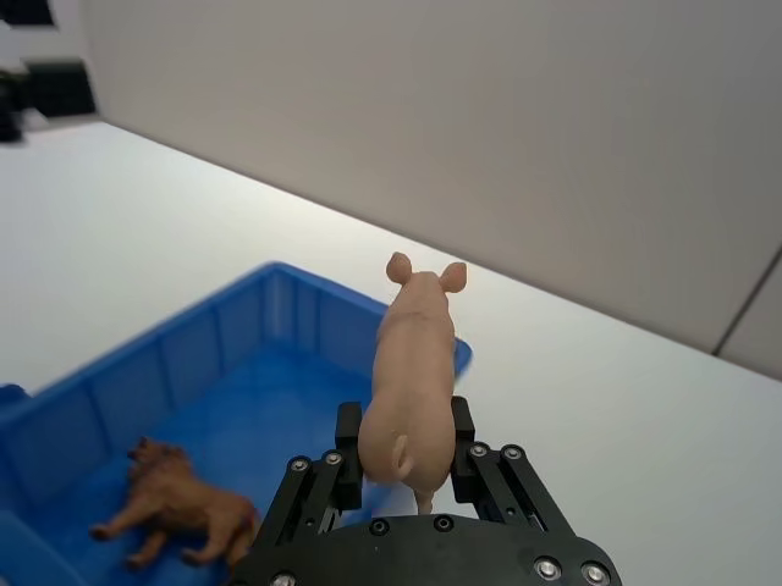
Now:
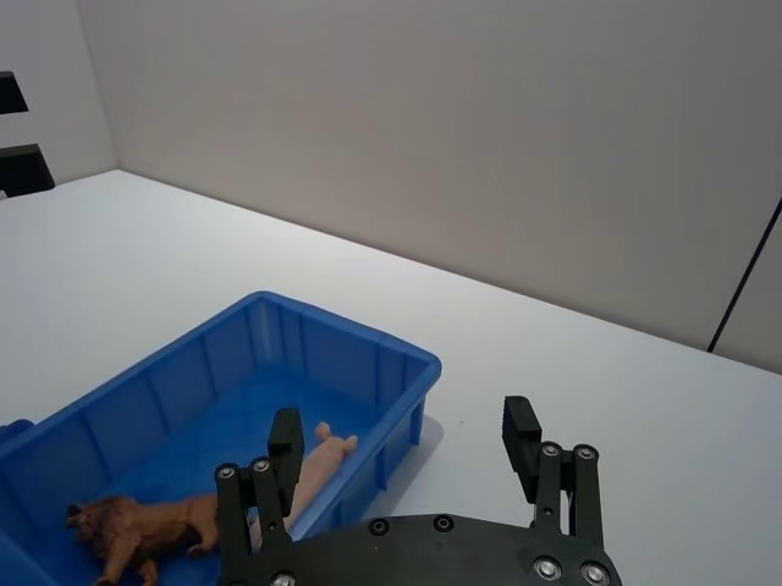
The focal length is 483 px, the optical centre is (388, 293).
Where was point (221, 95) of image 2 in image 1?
[229, 53]
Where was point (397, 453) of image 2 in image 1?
hidden
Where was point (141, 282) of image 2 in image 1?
[135, 244]
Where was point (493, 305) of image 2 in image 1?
[503, 295]
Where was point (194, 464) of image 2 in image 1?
[202, 442]
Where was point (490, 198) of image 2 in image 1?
[509, 185]
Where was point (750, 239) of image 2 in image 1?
[772, 248]
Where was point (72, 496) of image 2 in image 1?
[72, 470]
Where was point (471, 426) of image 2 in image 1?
[487, 417]
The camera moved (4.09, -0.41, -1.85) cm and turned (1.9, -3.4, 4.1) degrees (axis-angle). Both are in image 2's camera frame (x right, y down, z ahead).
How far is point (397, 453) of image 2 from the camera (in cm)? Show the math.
Match in image 1: hidden, so can't triangulate
Depth: about 34.0 cm
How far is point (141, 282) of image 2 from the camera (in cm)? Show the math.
Match in image 1: (135, 244)
Lens distortion: small
With the camera's turn undone = (135, 244) rotated by (-1.9, 3.4, -4.1) degrees = (169, 278)
Parallax in x = 169 - 141 = 28 px
Pixels from centre = 169 - 388 = -219 px
Depth = (focal length * move right - pixels from centre * move ahead) / parallax = (483 * 4.09 - (-219) * (-1.85)) / 28 = (1975.47 - 405.15) / 28 = 1570.32 / 28 = 56.1 cm
